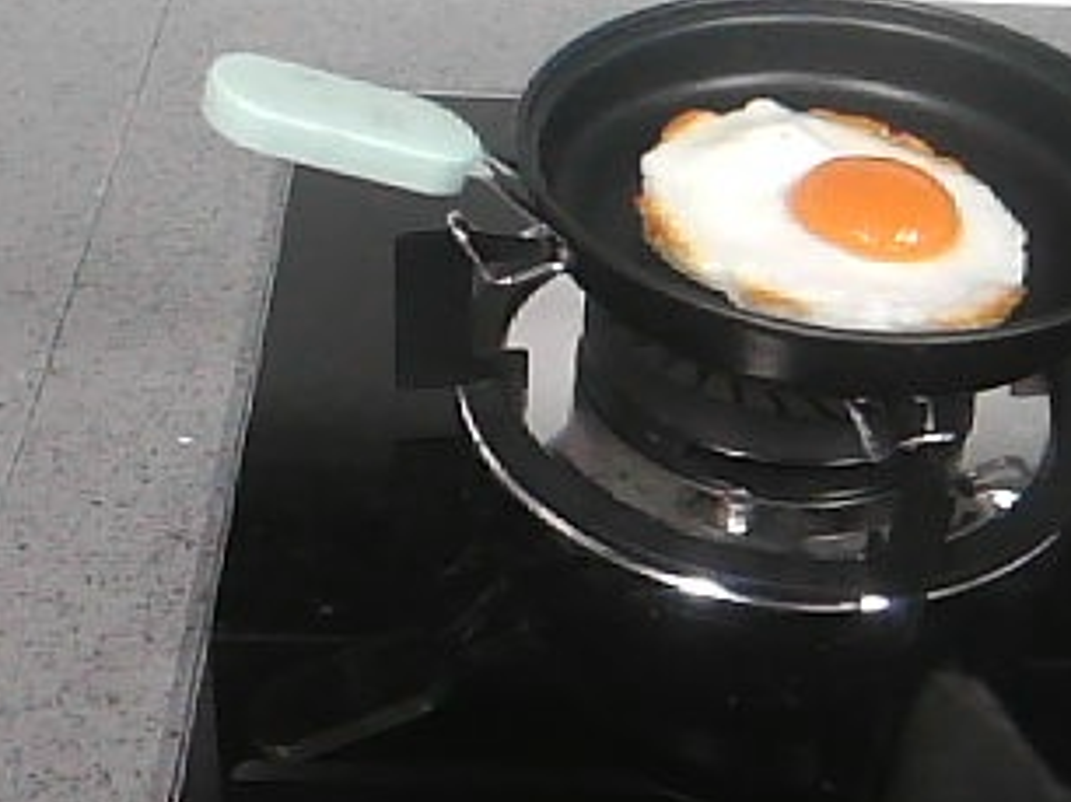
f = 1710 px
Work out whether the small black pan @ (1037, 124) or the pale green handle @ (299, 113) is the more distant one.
small black pan
